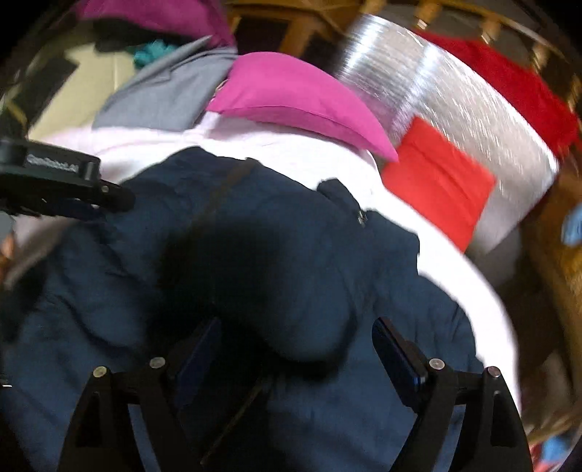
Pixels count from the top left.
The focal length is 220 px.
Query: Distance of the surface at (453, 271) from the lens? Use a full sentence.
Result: The surface at (453, 271) lies at roughly 42.1 centimetres from the camera.
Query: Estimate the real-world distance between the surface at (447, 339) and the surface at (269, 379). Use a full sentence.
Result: The surface at (447, 339) and the surface at (269, 379) are 20.4 centimetres apart.
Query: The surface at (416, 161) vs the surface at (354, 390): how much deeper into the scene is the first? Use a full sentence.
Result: Taking the surface at (354, 390) as the reference, the surface at (416, 161) is farther away by 44.7 centimetres.
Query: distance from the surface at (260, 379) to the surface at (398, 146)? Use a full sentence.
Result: The surface at (260, 379) and the surface at (398, 146) are 79.0 centimetres apart.
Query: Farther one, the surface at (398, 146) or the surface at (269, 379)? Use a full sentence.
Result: Ranking the surface at (398, 146) and the surface at (269, 379) by depth, the farther comes out as the surface at (398, 146).
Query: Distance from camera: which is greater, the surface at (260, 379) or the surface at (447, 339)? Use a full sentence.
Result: Of the surface at (260, 379) and the surface at (447, 339), the more distant from the viewpoint is the surface at (447, 339).
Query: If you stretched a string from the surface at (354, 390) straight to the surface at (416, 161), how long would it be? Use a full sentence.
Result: Measured point to point, the surface at (354, 390) and the surface at (416, 161) are 70.5 centimetres apart.
